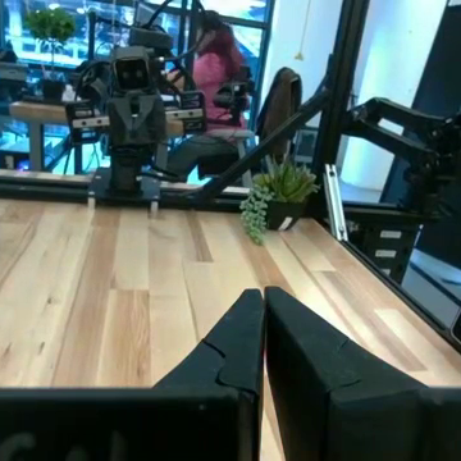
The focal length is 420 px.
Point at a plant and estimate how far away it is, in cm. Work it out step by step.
Location: (286, 185)
Edges: (243, 224), (302, 166)
Apparent size = √((302 − 243)² + (224 − 166)²) = 83 px
Physical size ≈ 13.9 cm
Depth = focal length × physical size ÷ apparent size = 420 × 13.9 ÷ 83 = 70.3 cm
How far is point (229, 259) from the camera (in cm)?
59.2
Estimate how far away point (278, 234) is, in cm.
70.9
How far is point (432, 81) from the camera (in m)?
3.068
